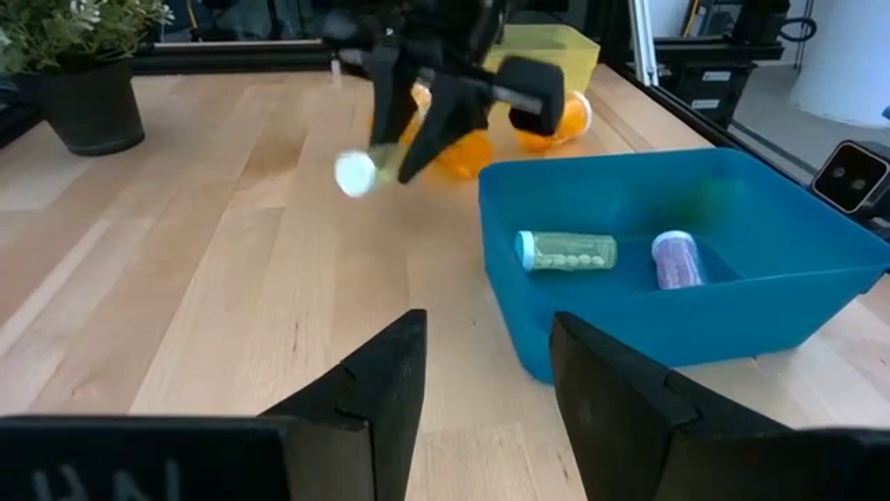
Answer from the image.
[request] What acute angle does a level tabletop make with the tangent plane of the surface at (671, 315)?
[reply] Roughly 84 deg
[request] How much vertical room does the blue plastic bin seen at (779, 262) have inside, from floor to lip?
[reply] Roughly 6.8 centimetres
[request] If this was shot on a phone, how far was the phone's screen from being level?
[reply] Roughly 52 deg
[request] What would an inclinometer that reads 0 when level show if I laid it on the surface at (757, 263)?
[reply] Roughly 85 deg
